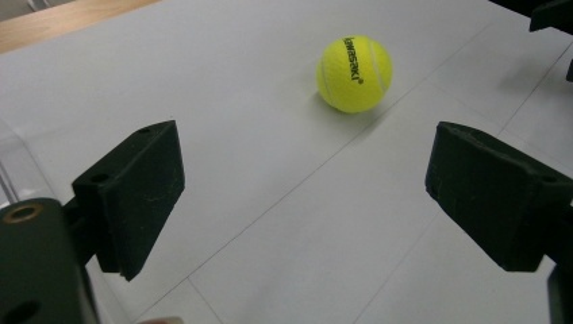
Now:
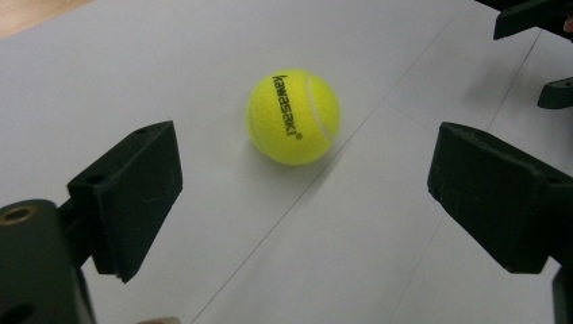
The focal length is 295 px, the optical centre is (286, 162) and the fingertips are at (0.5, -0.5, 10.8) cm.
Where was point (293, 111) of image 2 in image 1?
[358, 60]
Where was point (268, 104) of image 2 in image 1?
[339, 56]
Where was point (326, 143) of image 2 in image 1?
[380, 93]
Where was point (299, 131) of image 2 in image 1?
[361, 77]
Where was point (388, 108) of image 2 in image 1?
[429, 85]
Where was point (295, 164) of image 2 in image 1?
[351, 111]
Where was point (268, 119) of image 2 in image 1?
[338, 67]
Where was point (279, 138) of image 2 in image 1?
[344, 82]
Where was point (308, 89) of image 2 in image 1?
[371, 47]
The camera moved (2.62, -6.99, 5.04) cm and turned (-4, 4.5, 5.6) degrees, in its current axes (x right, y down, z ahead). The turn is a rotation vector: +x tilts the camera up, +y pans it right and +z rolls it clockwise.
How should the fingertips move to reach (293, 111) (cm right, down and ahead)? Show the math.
In image 1: (358, 60)
Lens distortion: small
Without the rotation = (358, 60) rotated by (4, -4.5, -5.6) degrees = (324, 32)
Parallax in y = 32 − 111 = -79 px
Pixels from centre = 32 − 162 = -130 px
Depth = (focal length × move down − pixels from centre × move ahead) / parallax = (295 × (-6.99) − (-130) × 5.04) / (-79) = (-2062.05 − (-655.2)) / (-79) = -1406.85 / (-79) = 17.8 cm
Right of the camera = (x − centre x) × depth / focal length = (293 − 286) × 17.8 / 295 = 0.4 cm
Down from the camera = (y − centre y) × depth / focal length = (111 − 162) × 17.8 / 295 = -3.1 cm
Offset = (right, down, depth) − fingertips = (0.4, -3.1, 17.8) − (0.5, -0.5, 10.8) = (-0.1, -2.6, 7.0) cm
Is that point where the fingertips would close? no
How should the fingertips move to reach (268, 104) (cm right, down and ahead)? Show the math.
In image 1: (339, 56)
Lens distortion: small
Without the rotation = (339, 56) rotated by (4, -4.5, -5.6) degrees = (305, 30)
Parallax in y = 30 − 104 = -74 px
Pixels from centre = 30 − 162 = -132 px
Depth = (focal length × move down − pixels from centre × move ahead) / parallax = (295 × (-6.99) − (-132) × 5.04) / (-74) = (-2062.05 − (-665.28)) / (-74) = -1396.77 / (-74) = 18.9 cm
Right of the camera = (x − centre x) × depth / focal length = (268 − 286) × 18.9 / 295 = -1.2 cm
Down from the camera = (y − centre y) × depth / focal length = (104 − 162) × 18.9 / 295 = -3.7 cm
Offset = (right, down, depth) − fingertips = (-1.2, -3.7, 18.9) − (0.5, -0.5, 10.8) = (-1.7, -3.2, 8.1) cm
Is that point where the fingertips would close? no
